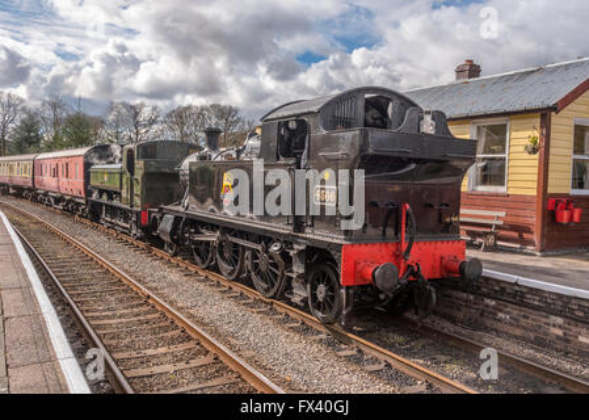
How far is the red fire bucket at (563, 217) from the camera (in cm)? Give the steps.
Opposite edges: (555, 216), (572, 216)
Actual size ≈ 33.9 cm
Apparent size = 572 - 555 = 17 px
Focal length ≈ 470 px
Depth = focal length * actual size / apparent size = 470 * 33.9 / 17 = 937.2 cm
